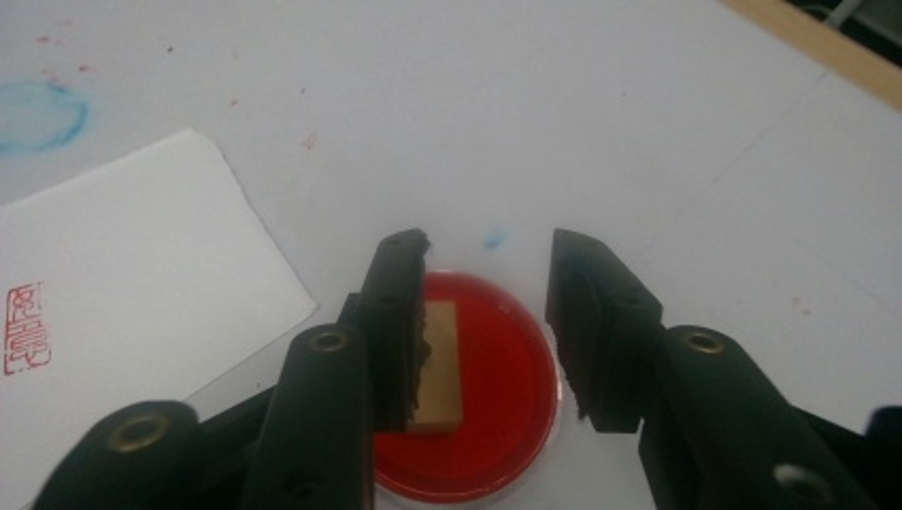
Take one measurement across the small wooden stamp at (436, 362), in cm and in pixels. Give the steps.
True size: about 3.9 cm
Endpoints: (436, 300), (436, 432)
Size in pixels = 432 - 300 = 132 px
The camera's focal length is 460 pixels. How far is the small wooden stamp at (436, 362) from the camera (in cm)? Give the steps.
Depth = focal length * true size / size in pixels = 460 * 3.9 / 132 = 13.6 cm
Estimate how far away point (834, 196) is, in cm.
24.0
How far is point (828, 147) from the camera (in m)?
0.26
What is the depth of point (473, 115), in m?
0.23
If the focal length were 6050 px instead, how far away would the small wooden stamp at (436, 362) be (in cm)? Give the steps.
Depth = focal length * true size / size in pixels = 6050 * 3.9 / 132 = 178.8 cm
